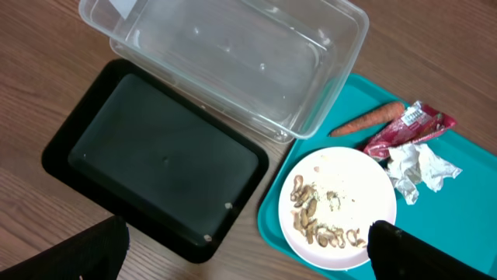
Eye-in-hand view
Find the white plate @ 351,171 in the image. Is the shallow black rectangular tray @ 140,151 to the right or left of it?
Left.
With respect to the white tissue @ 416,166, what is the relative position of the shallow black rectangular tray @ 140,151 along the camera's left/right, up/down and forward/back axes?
Left 41.8 centimeters, up 2.2 centimeters, forward 0.1 centimeters.
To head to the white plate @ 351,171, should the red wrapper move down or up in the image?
Down.
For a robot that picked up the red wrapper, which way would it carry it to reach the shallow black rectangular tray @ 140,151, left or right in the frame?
Left.
